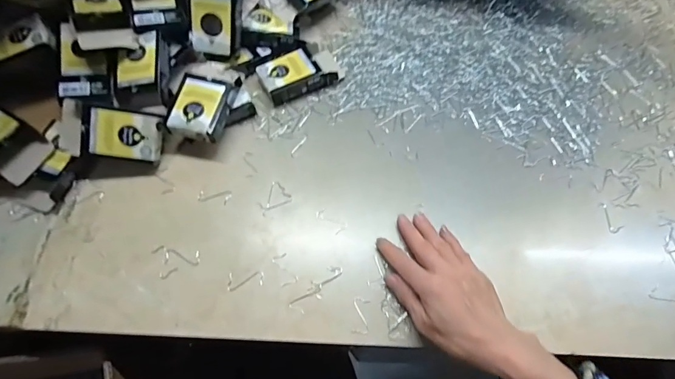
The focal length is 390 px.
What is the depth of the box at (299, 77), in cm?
48.4
